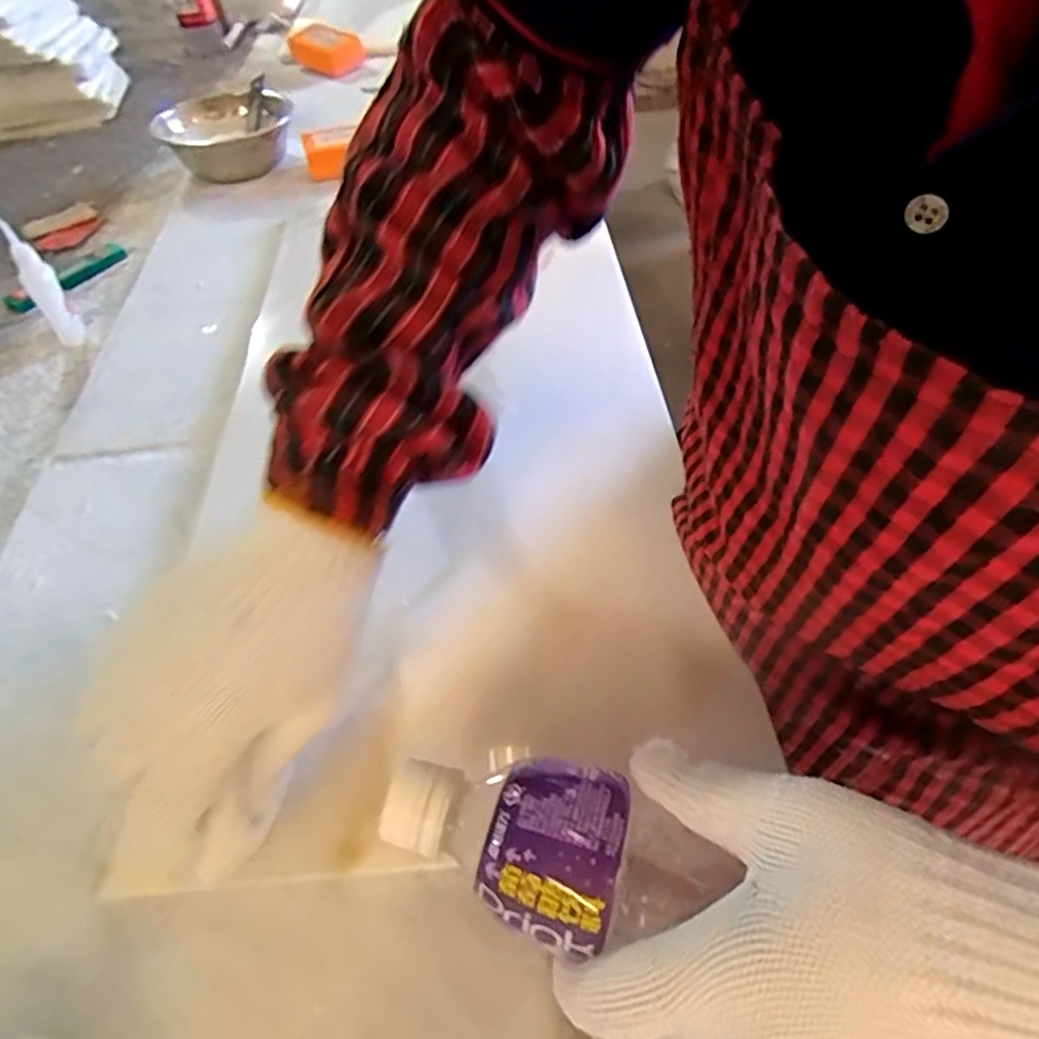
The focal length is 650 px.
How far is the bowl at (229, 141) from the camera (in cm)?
72.7
